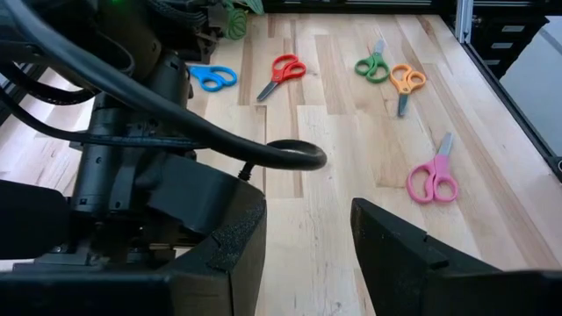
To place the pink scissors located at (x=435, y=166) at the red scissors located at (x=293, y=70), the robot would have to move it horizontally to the left in the image.
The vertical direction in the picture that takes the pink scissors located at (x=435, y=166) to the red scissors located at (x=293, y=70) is up.
